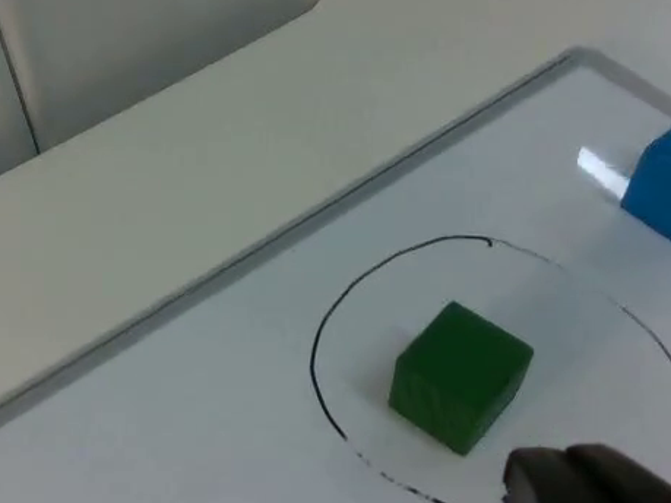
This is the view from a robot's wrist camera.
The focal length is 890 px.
Q: Is the solid blue cube at <651, 193> lost if only the left half of the frame is kept?
A: yes
Q: Which of the two gets the larger horizontal pixel coordinate, the solid blue cube at <651, 193> or the green cube at <459, 373>?
A: the solid blue cube
Q: If each half of the frame held a separate inventory, which half's inventory, right or left, would contain the green cube at <459, 373>?
A: right
